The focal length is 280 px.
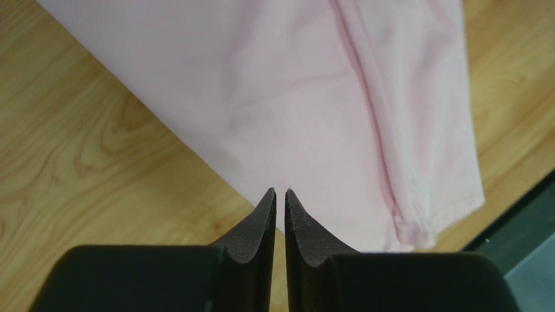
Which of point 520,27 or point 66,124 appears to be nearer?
point 66,124

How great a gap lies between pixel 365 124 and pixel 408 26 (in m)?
0.07

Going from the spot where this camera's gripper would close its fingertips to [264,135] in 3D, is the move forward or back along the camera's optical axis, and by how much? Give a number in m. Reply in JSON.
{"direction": "forward", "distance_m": 0.041}

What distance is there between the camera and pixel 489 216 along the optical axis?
349 mm

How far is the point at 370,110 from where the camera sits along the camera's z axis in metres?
0.21

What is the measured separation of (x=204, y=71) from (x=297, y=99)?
0.06m

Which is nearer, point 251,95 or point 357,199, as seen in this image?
point 251,95

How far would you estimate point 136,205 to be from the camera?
0.598ft

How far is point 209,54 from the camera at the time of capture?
6.21 inches

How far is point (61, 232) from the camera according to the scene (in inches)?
6.79

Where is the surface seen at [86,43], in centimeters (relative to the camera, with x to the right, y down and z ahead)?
(-9.6, -5.7, 13.7)

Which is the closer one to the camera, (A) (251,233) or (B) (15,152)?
(A) (251,233)

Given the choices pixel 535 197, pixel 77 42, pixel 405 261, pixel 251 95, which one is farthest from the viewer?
pixel 535 197

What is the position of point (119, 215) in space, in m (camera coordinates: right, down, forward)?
(-0.105, 0.036, 0.181)

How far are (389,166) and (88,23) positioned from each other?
0.22m

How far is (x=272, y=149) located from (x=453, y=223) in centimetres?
25.7

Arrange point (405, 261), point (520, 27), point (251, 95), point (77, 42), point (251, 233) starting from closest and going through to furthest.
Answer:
point (405, 261), point (251, 233), point (77, 42), point (251, 95), point (520, 27)

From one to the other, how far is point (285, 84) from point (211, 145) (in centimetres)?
6.1

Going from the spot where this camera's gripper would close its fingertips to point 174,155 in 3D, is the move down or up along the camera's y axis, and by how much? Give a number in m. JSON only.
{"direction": "up", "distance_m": 0.021}

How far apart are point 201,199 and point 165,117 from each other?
0.208ft

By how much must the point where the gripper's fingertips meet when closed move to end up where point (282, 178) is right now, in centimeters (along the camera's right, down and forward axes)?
(0.2, -0.4, 6.0)

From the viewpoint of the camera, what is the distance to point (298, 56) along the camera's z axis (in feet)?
0.58

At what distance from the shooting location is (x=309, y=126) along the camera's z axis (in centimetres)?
20.0

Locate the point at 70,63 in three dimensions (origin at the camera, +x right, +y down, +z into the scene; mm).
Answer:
(-105, -48, 139)

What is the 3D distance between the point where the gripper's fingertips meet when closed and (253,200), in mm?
66

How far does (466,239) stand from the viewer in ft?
1.16

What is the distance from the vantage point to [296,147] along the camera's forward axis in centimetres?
20.3
